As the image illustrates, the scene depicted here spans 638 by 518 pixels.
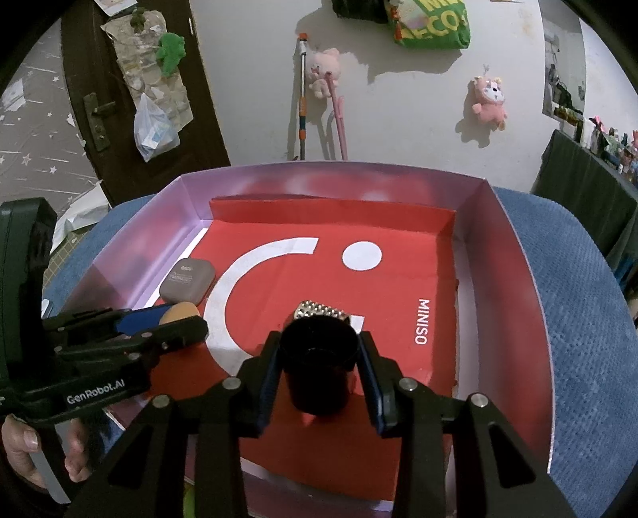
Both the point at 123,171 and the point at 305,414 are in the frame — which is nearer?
the point at 305,414

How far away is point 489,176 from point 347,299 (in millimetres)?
1297

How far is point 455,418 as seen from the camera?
0.202 ft

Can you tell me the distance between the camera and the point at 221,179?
23.1 centimetres

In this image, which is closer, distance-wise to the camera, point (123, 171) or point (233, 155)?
point (123, 171)

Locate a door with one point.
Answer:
[119, 99]

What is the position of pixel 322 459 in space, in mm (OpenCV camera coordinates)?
(1, 98, 105)

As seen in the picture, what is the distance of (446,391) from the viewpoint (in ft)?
0.388

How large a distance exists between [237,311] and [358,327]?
0.093 m

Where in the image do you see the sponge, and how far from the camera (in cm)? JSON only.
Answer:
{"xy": [179, 312], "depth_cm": 16.5}

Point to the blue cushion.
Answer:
(578,318)

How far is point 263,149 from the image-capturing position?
126.8 centimetres

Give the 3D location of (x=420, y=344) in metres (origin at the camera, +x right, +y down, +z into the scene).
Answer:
(0.064, 0.043, 0.143)

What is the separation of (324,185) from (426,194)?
0.088m

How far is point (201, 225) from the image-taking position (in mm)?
279

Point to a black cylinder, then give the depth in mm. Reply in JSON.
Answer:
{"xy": [317, 370], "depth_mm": 96}

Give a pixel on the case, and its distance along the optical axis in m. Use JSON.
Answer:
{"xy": [187, 281], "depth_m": 0.189}

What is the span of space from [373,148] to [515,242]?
117.2 centimetres

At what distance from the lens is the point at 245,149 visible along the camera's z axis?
1287 millimetres

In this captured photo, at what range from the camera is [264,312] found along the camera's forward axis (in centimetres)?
18.0

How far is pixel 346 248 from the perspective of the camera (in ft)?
0.687

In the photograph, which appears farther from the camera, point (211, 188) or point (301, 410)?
point (211, 188)

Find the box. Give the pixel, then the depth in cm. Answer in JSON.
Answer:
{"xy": [514, 279], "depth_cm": 10.1}
